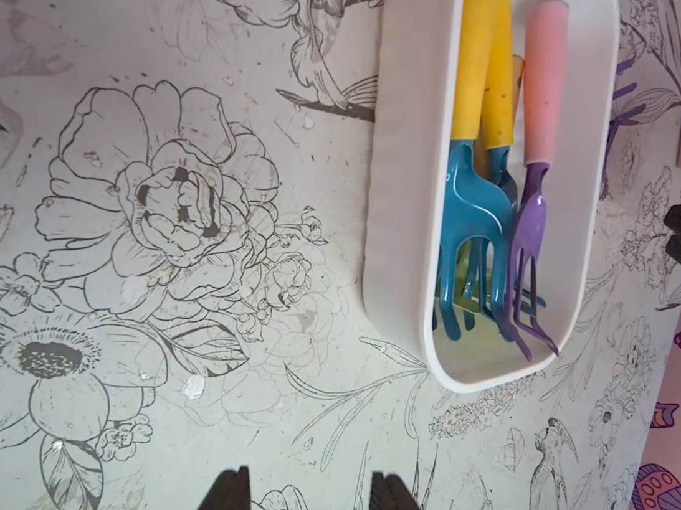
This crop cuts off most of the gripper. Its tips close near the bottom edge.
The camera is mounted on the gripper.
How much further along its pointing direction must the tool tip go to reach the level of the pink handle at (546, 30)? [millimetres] 246 millimetres
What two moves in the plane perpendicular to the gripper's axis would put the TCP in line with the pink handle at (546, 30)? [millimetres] 154 millimetres to the right and 89 millimetres up
